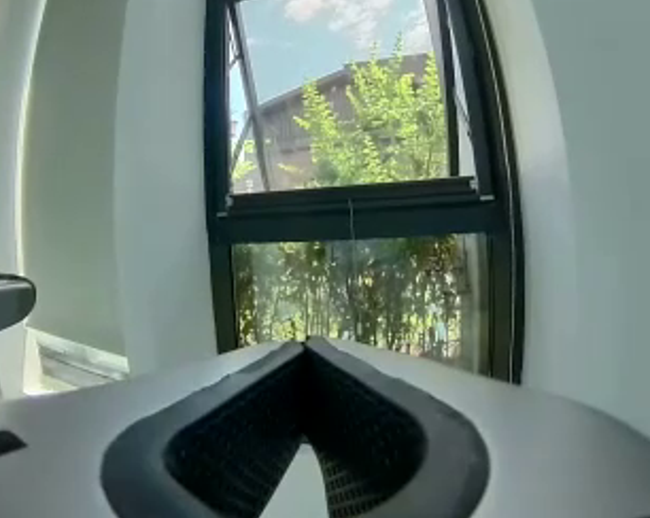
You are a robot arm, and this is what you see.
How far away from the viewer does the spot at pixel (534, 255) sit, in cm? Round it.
61
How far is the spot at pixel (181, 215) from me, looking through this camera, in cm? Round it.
72
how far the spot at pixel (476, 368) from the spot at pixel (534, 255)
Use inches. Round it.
17
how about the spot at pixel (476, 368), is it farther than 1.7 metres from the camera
No.
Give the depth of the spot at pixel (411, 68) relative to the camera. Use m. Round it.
0.86
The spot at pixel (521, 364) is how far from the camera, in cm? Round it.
72
